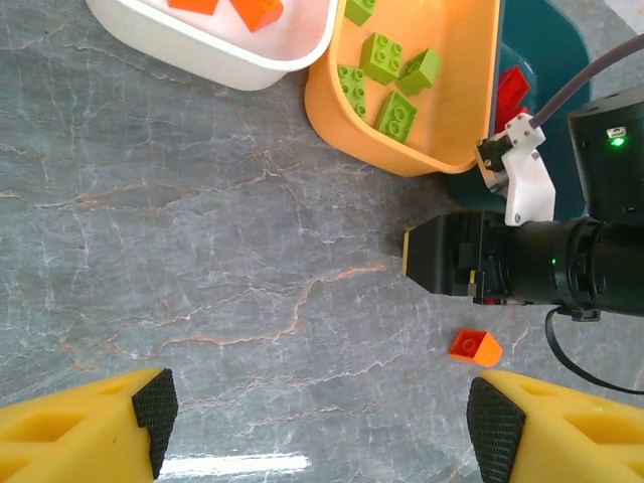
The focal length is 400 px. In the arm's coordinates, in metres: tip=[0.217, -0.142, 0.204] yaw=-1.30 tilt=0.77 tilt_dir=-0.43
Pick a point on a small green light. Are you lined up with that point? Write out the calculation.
Small green light: at (616, 141)
Where the gripper would land if it went straight down: (167, 325)
Offset right in the image ≈ 0.167 m
Offset up in the image ≈ 0.092 m
Image right, in the arm's axes = (cos(yaw), sin(yaw)) = (cos(-1.30), sin(-1.30)) = (0.267, -0.964)
Image up, in the arm's axes = (-sin(yaw), cos(yaw)) = (0.964, 0.267)
Move = offset right × image right + offset up × image up = 0.167 × (0.267, -0.964) + 0.092 × (0.964, 0.267) = (0.133, -0.136) m
New position = tip + move = (0.217, -0.142) + (0.133, -0.136) = (0.350, -0.278) m
Distance to move = √(0.133² + (-0.136)²) = 0.190 m
Lined up (within 0.02 m)? 0.190 ≥ 0.02, so no
